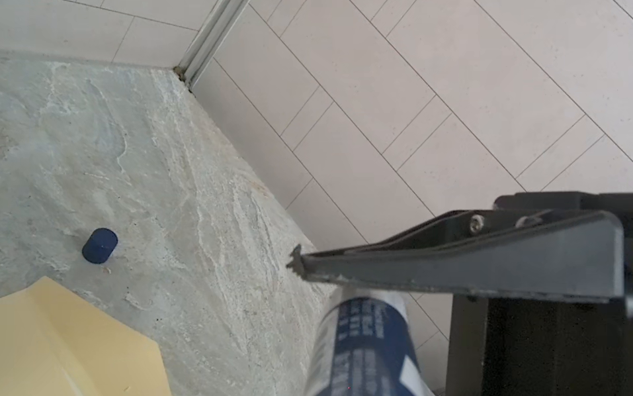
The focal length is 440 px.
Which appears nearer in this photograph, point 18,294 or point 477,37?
point 18,294

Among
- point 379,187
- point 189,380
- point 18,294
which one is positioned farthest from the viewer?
point 379,187

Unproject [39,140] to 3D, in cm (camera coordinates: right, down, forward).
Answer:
(-31.3, -6.3, 53.2)

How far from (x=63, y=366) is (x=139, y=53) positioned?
53.1cm

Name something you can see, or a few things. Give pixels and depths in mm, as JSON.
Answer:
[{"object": "small dark-blue cap", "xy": [98, 245], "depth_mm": 465}, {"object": "blue-and-white glue stick", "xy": [358, 386], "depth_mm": 75}]

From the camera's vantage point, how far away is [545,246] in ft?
0.336

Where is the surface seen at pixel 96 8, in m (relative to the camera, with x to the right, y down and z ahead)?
(-0.314, -0.256, 0.658)

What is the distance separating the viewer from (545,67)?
614mm

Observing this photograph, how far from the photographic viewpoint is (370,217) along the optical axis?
2.559ft

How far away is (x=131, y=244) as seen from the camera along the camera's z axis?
518 mm

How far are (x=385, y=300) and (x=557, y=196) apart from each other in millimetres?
85

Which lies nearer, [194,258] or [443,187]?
[194,258]

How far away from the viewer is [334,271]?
105 mm

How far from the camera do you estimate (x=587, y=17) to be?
57.9 centimetres

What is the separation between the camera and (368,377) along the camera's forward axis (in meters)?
0.077

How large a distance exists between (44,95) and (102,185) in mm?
141

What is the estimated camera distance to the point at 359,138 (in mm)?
762

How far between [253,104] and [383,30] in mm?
280
